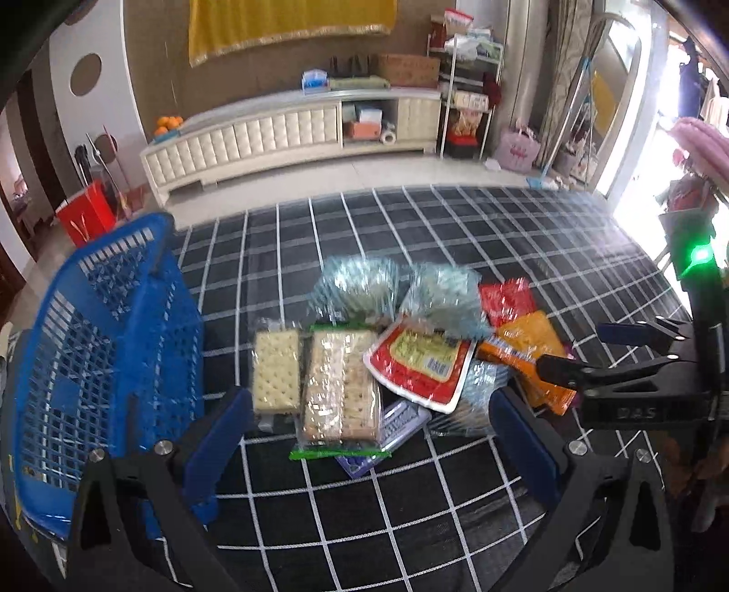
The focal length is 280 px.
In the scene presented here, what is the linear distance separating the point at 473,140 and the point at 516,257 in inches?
60.32

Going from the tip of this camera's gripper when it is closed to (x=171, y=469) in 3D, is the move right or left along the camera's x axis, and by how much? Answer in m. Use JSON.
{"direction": "left", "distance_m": 0.057}

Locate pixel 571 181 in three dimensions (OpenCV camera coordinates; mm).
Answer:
(1513, -928, 1529)

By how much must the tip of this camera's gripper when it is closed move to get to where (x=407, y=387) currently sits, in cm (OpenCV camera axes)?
(3.0, 3.0, 8.3)

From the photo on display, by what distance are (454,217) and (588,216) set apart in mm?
370

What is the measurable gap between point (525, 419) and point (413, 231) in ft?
1.066

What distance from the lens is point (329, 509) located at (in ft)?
0.572

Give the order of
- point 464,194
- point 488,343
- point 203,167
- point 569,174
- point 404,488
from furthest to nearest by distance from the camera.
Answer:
point 569,174 → point 203,167 → point 464,194 → point 488,343 → point 404,488

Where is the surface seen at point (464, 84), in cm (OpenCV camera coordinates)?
(53.8, -125.3, 114.0)

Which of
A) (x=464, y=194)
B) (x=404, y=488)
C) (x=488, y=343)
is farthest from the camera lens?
(x=464, y=194)

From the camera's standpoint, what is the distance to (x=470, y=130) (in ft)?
4.600

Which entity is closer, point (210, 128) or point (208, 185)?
point (210, 128)

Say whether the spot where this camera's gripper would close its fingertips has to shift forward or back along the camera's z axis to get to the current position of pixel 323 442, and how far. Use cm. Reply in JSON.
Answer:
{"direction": "forward", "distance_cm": 5.2}

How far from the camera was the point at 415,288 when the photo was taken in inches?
11.32

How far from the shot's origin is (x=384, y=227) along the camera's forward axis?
1.238ft

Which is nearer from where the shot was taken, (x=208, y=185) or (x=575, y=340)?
(x=575, y=340)

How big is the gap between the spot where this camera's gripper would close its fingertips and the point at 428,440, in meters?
0.123

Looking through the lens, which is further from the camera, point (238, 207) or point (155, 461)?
point (238, 207)

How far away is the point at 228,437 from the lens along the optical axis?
84mm

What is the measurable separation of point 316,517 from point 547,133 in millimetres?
2179

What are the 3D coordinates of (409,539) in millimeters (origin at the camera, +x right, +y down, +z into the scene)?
(32, 183, 159)

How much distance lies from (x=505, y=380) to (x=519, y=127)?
6.097 feet

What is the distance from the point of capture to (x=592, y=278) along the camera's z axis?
33.7 cm

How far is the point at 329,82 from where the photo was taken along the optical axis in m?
1.099

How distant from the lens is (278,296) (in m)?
0.300

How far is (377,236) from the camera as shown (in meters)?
0.364

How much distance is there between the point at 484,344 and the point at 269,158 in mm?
1485
